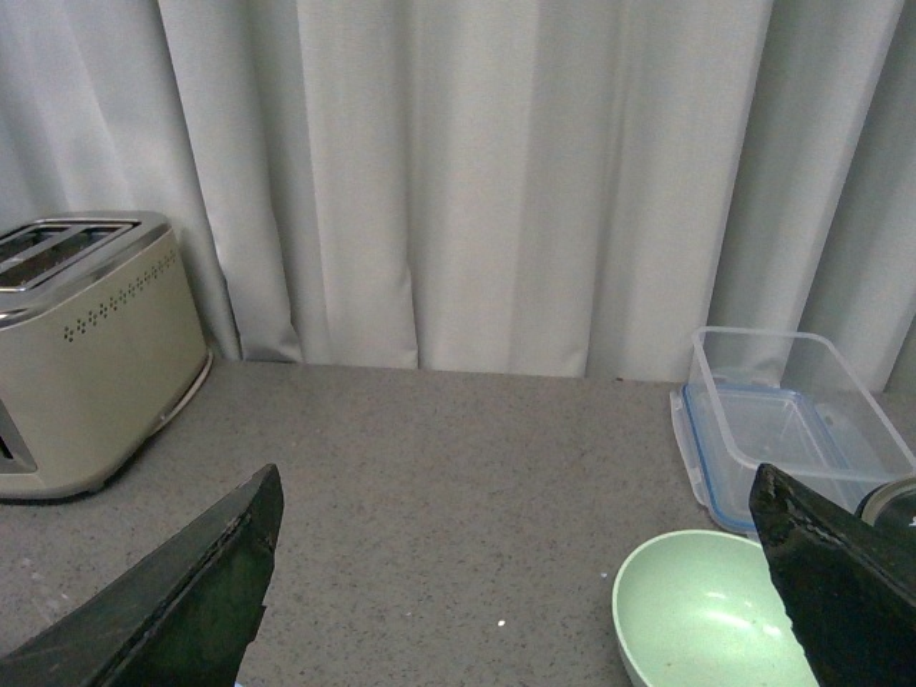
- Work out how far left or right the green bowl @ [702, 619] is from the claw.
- 6.0 in to the right, approximately.
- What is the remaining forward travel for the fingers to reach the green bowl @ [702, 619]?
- Looks like 6.3 in.
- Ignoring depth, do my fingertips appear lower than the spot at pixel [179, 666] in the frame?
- No.
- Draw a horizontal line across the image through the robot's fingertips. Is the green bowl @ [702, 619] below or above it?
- The green bowl @ [702, 619] appears below the robot's fingertips in the image.
